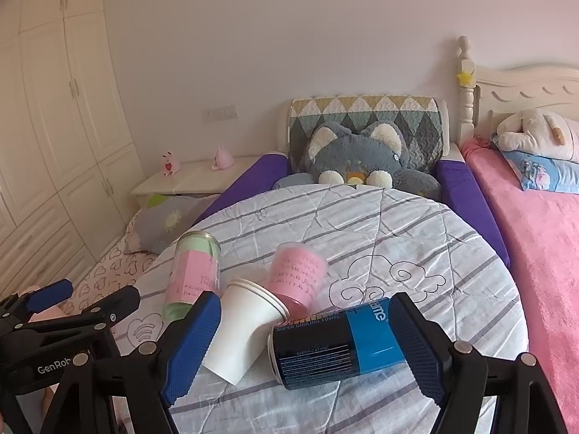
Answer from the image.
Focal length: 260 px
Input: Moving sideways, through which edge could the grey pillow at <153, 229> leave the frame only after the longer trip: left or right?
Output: right
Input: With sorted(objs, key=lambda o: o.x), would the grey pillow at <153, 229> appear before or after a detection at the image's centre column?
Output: before
